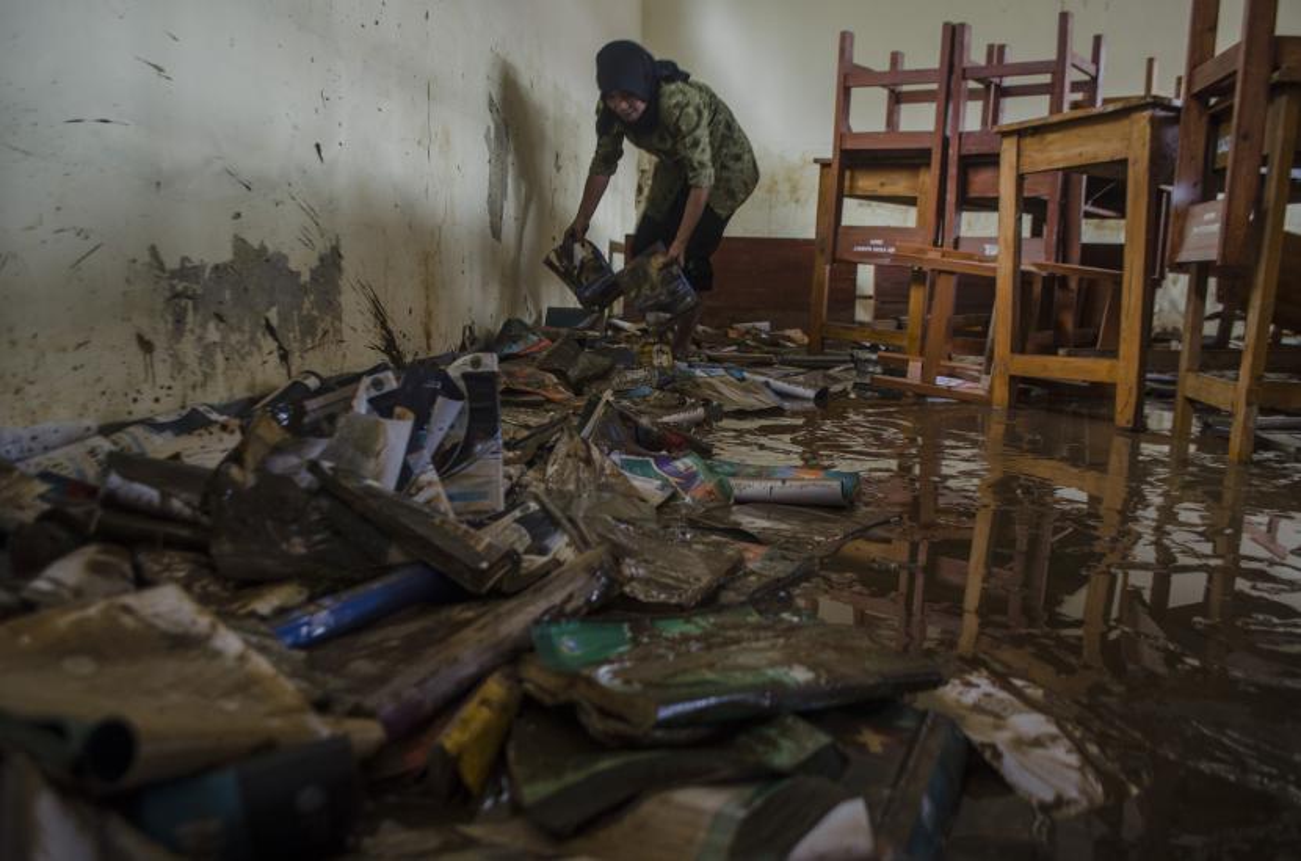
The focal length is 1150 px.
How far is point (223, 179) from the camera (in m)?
2.534
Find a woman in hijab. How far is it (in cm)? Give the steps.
Location: (679, 167)
Opposite edges: (635, 44), (688, 345)
Apparent span = sqrt((688 - 635)^2 + (345 - 44)^2) = 306 px
Actual span ≈ 112.0 cm
Depth = focal length * actual span / apparent span = 1150 * 112.0 / 306 = 420.9 cm
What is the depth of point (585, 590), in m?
1.888
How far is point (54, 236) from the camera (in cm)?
219.4
